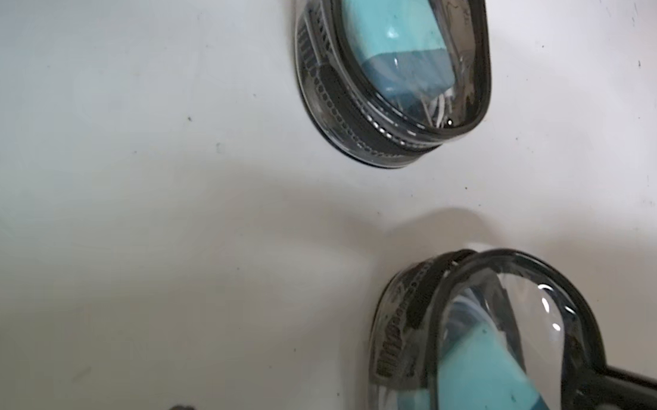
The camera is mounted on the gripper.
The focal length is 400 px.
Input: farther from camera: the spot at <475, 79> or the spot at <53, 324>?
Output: The spot at <475, 79>
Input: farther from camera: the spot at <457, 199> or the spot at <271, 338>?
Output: The spot at <457, 199>
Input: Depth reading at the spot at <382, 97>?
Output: 130mm
